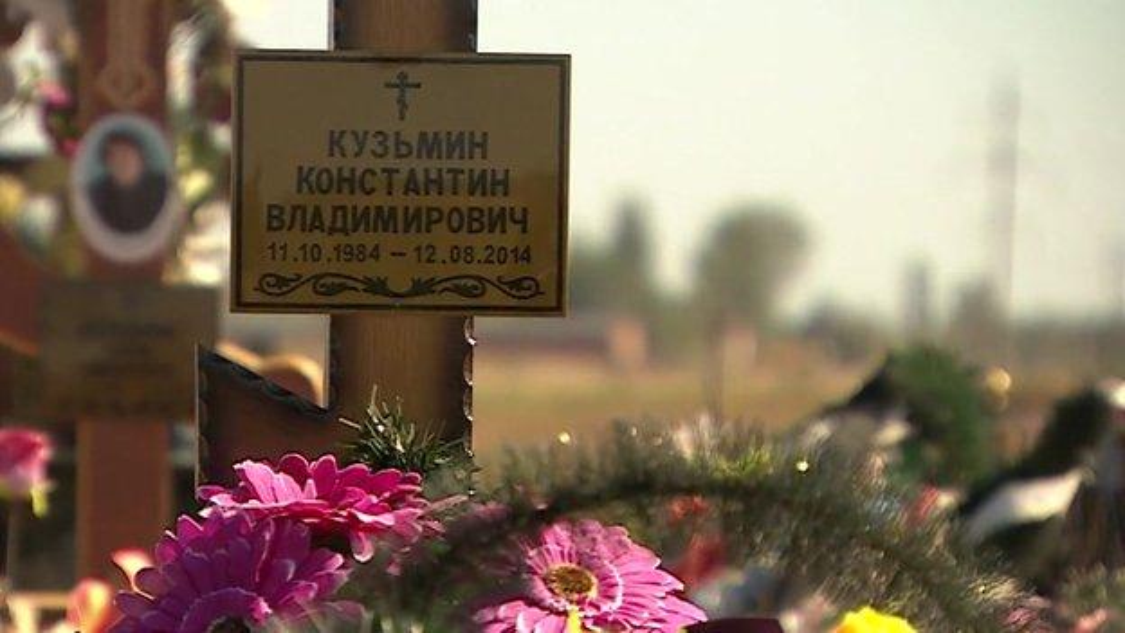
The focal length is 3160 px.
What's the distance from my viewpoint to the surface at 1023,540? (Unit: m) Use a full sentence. The estimated depth of the surface at 1023,540 from the camera is 2.69 m.
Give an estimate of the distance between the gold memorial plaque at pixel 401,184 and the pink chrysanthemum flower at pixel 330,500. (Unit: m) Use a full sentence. The pink chrysanthemum flower at pixel 330,500 lies at a distance from the gold memorial plaque at pixel 401,184 of about 0.34 m.
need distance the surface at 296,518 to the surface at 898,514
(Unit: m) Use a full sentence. Measured in 3D, the distance from the surface at 296,518 to the surface at 898,514 is 0.32 m.
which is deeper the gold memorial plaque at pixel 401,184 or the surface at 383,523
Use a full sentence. As for the gold memorial plaque at pixel 401,184 and the surface at 383,523, the farther away is the gold memorial plaque at pixel 401,184.
